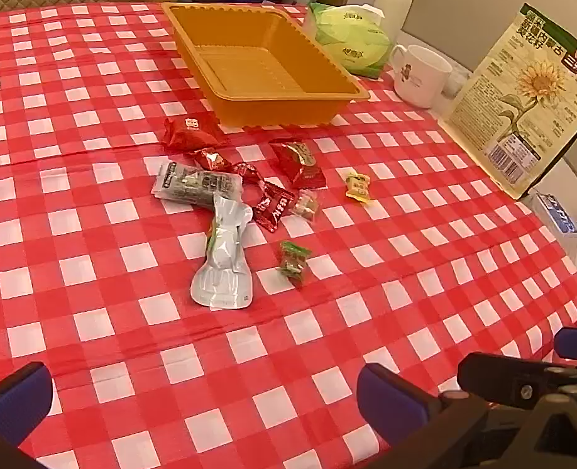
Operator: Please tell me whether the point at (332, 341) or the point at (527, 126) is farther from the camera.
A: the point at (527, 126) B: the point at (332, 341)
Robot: A
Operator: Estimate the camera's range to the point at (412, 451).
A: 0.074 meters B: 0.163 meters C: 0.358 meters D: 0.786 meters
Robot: A
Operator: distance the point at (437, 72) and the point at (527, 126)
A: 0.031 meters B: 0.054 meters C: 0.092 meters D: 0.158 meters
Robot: D
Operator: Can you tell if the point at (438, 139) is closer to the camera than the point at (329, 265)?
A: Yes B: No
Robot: B
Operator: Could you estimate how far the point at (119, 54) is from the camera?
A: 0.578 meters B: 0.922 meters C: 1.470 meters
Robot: A
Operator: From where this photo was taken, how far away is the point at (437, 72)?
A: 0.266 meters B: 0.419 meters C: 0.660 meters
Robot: C
